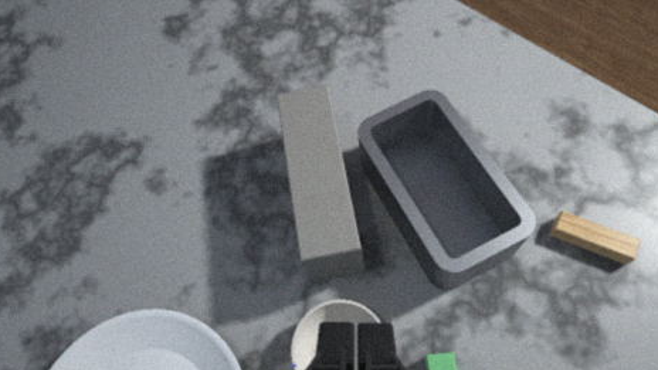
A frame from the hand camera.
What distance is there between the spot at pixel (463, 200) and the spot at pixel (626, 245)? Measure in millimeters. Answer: about 105 millimeters
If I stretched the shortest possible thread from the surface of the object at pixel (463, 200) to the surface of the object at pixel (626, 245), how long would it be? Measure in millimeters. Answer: about 23 millimeters
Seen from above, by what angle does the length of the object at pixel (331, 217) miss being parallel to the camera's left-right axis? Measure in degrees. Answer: about 81 deg
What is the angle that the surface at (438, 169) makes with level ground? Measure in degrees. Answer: about 0 deg
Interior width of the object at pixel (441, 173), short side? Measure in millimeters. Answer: about 50 millimeters
